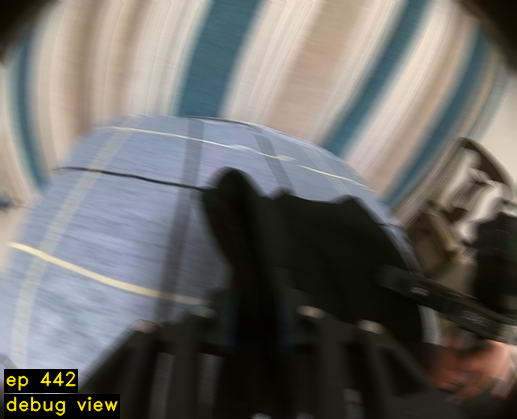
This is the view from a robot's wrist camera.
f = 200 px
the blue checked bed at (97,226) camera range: 17 centimetres.
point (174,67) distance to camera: 36 centimetres.
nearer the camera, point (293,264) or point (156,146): Point (293,264).
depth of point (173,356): 5 centimetres.
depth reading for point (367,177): 68 centimetres.
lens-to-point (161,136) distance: 33 centimetres.
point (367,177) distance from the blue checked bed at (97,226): 83 centimetres.
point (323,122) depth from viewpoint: 56 centimetres.
